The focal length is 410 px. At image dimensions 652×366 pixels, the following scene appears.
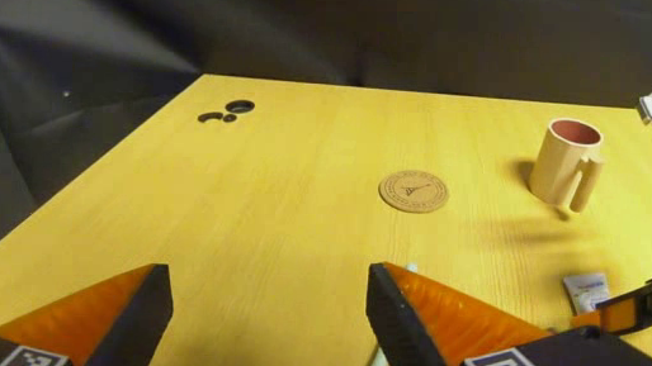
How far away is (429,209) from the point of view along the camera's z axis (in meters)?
0.481

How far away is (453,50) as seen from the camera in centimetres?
66.4

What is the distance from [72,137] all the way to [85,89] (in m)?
0.117

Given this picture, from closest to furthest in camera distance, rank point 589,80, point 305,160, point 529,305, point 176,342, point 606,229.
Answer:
point 176,342
point 529,305
point 606,229
point 305,160
point 589,80

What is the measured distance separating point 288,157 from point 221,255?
20.9 cm

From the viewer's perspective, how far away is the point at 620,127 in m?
0.624

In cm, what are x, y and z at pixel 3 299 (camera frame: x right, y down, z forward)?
(-30.9, 16.1, 30.2)

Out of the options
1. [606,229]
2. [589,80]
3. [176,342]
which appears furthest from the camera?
[589,80]

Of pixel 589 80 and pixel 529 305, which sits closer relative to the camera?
pixel 529 305

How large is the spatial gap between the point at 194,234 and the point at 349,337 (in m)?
0.207

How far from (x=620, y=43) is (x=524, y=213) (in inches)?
18.42

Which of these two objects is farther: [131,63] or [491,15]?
[131,63]

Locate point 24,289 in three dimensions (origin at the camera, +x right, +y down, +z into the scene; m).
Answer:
(-0.292, 0.147, 0.320)

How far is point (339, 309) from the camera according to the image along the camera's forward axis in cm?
36.1

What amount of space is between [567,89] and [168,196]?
2.376ft

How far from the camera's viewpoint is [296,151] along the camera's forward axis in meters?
0.577

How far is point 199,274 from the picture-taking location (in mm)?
384

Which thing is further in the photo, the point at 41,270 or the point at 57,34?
the point at 57,34

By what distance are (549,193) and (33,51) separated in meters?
0.895

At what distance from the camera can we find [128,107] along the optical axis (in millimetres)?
749

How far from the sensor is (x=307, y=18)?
0.641 metres

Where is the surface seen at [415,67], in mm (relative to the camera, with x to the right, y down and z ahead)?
(168, -231, 701)

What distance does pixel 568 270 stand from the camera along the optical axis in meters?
0.384
